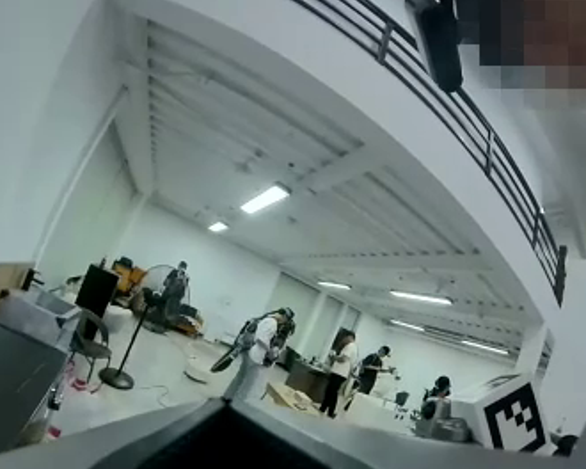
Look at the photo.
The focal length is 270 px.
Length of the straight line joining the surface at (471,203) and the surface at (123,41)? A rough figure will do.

roughly 2.8 metres

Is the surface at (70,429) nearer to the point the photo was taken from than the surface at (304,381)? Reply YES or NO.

YES

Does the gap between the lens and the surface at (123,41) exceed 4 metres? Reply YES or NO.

NO

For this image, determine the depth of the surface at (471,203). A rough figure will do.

roughly 2.1 metres

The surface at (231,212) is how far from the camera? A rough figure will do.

roughly 4.8 metres

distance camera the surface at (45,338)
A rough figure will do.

roughly 1.2 metres

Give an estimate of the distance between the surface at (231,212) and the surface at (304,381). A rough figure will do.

roughly 3.3 metres

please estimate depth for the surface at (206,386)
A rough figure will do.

roughly 3.3 metres

